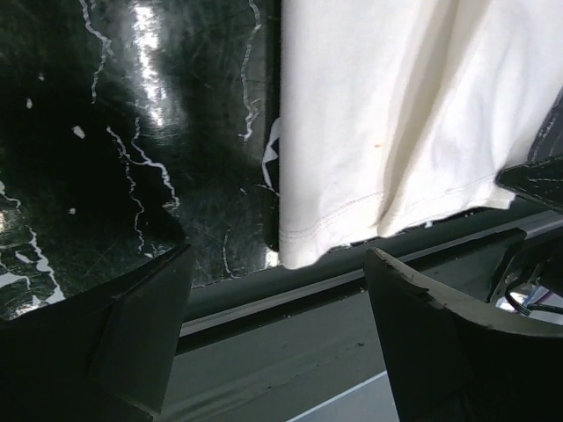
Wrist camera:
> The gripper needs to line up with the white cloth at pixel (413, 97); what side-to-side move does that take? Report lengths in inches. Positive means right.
+2.6
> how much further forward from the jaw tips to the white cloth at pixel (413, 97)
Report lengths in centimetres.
7.3
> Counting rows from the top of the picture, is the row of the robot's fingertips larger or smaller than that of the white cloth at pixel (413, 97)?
larger
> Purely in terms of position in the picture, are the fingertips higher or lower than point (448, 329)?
higher
